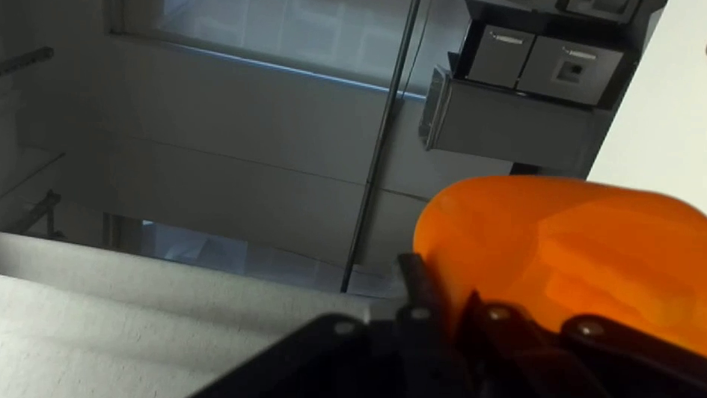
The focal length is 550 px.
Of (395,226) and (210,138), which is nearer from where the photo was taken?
(210,138)

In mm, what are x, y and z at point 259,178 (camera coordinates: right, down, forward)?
(-525, -114, 3028)

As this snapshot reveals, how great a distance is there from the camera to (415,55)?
2.798m

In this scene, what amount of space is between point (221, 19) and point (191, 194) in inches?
37.93

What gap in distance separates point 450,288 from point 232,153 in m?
2.906

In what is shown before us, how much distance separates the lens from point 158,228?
319.5 centimetres

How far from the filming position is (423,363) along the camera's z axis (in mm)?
101

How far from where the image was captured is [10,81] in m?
2.496

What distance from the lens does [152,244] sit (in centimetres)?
323.8

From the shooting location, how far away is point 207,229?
3.161 meters

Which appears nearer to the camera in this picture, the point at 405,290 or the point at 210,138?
the point at 405,290

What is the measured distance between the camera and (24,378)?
1473mm

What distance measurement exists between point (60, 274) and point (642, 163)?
1.919 metres

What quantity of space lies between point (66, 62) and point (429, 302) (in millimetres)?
3027

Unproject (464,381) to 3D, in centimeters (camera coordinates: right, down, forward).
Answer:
(1.9, 3.2, 9.6)

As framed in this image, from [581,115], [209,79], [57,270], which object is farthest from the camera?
[209,79]

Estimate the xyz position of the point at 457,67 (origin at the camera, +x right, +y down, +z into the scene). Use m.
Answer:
(0.448, -0.568, 2.435)

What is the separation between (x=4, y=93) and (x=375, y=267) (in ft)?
7.038

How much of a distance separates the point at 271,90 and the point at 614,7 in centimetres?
158.7

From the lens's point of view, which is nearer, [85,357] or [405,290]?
[405,290]

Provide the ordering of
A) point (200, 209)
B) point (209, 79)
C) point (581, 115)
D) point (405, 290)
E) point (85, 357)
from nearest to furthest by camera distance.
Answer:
1. point (405, 290)
2. point (85, 357)
3. point (581, 115)
4. point (209, 79)
5. point (200, 209)

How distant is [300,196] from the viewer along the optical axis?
3.092 meters

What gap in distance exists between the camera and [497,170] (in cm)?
307.9
